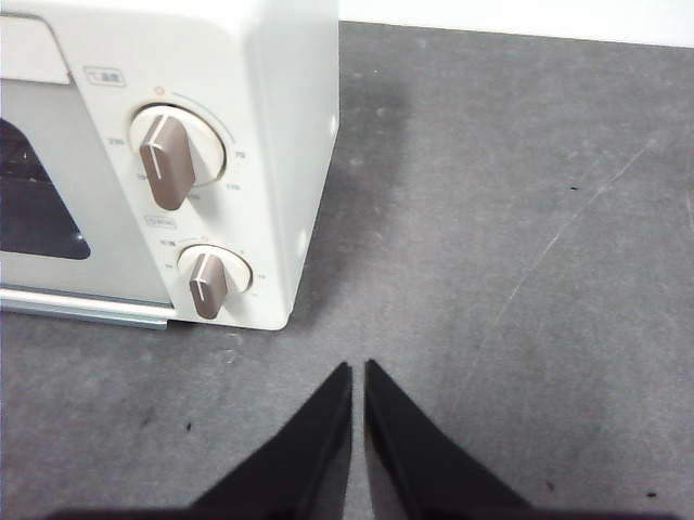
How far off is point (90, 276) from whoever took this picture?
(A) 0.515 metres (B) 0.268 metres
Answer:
(B) 0.268 metres
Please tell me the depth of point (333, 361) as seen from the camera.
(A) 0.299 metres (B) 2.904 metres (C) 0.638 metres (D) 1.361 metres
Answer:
(A) 0.299 metres
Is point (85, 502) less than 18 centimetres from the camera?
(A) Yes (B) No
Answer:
(B) No
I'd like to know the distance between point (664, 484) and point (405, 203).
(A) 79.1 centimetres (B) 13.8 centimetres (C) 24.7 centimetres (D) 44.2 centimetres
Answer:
(C) 24.7 centimetres
